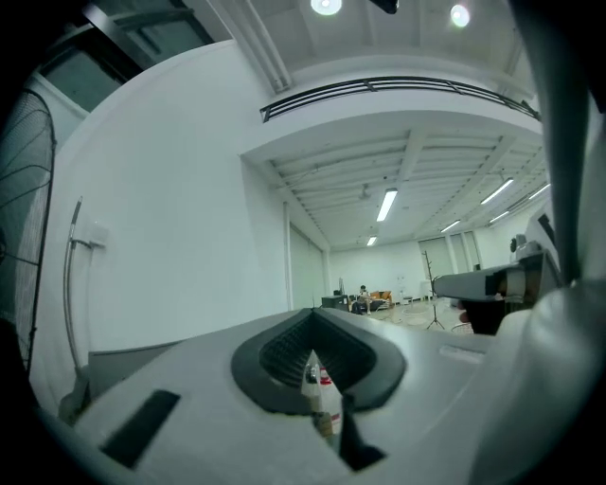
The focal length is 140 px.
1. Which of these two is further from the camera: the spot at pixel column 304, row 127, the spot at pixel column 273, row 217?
The spot at pixel column 273, row 217.
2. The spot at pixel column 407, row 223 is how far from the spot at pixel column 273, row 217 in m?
4.26 m.
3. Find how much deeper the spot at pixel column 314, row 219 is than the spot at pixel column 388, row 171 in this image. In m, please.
1.58 m.
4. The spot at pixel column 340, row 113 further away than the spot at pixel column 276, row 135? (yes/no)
No.
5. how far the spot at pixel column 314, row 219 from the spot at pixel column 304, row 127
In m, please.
2.49 m.
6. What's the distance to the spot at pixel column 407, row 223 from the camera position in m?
4.03 m.
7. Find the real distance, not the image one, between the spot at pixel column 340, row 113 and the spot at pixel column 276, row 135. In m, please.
0.65 m.
